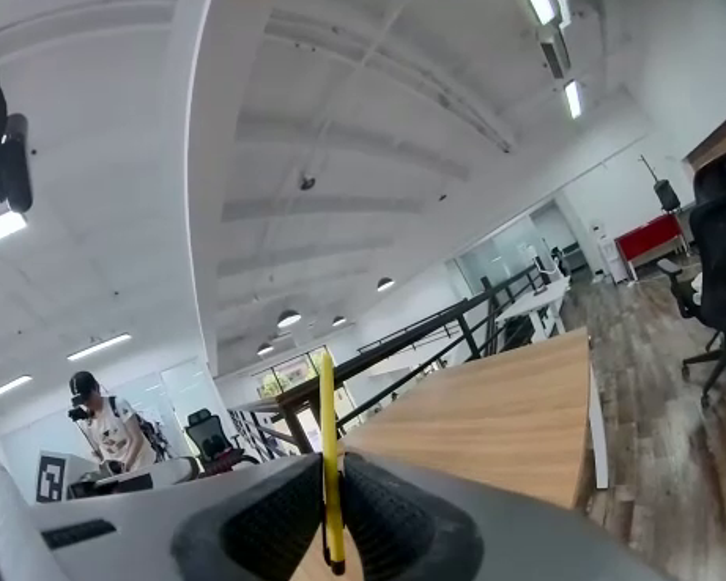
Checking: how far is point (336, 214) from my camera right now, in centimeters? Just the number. 480.4
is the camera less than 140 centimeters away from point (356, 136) no
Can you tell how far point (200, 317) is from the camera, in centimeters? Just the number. 244.9
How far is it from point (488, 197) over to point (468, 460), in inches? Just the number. 261.6
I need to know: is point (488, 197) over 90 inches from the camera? yes
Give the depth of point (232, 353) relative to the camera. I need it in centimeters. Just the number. 637.5
